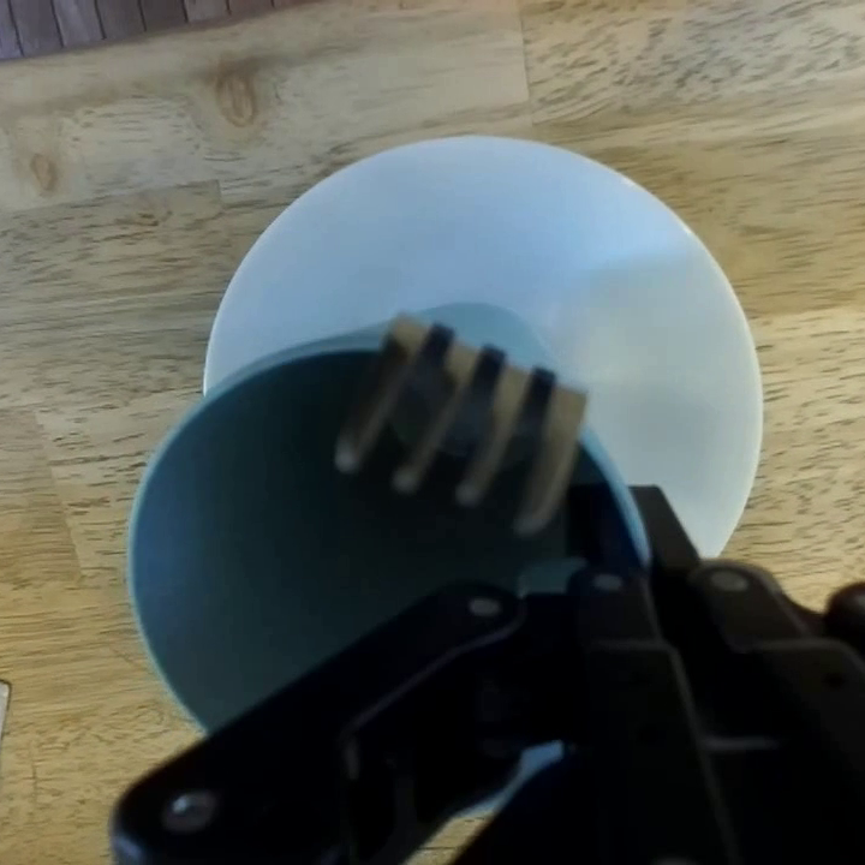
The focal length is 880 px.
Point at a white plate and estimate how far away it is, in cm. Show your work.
Position in the image: (463, 220)
Edge pixels: (267, 230), (760, 394)
Apparent size = √((760 − 267)² + (394 − 230)²) = 520 px
Physical size ≈ 15.7 cm
Depth = focal length × physical size ÷ apparent size = 880 × 15.7 ÷ 520 = 26.6 cm
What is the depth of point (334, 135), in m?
0.268
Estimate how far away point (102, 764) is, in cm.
35.0
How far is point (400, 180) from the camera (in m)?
0.258
